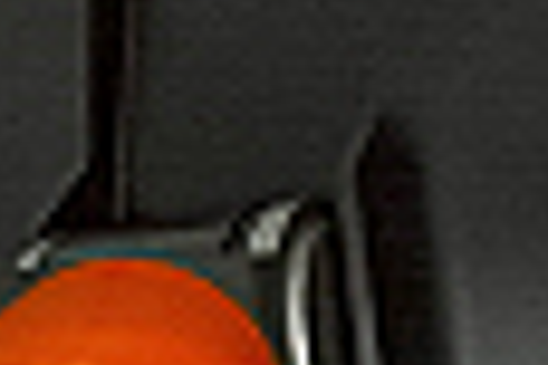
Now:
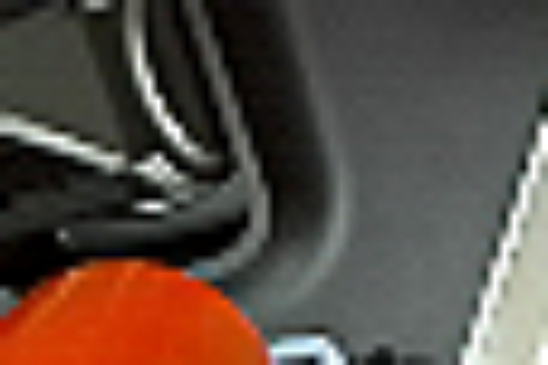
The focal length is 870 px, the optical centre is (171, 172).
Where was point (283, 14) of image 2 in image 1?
[446, 296]
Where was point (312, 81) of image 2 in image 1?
out of view
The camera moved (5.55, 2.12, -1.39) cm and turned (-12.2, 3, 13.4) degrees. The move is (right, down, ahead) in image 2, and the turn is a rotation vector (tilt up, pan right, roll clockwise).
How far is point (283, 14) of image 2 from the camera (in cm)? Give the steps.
Same point in image 1: (446, 296)
Lens distortion: small
With the camera's turn undone = (446, 296) rotated by (12.2, -3, -13.4) degrees = (396, 50)
Disparity in x = 396 - 283 = 113 px
Pixels from centre = 396 - 171 = 225 px
Depth = (focal length · move right - pixels from centre · move ahead) / disparity = (870 · 5.55 - 225 · (-1.39)) / 113 = (4828.5 - (-312.75)) / 113 = 5141.25 / 113 = 45.5 cm
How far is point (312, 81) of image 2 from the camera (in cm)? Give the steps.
Same point in image 1: out of view, so can't triangulate
Depth by eye ≈ 44.8 cm
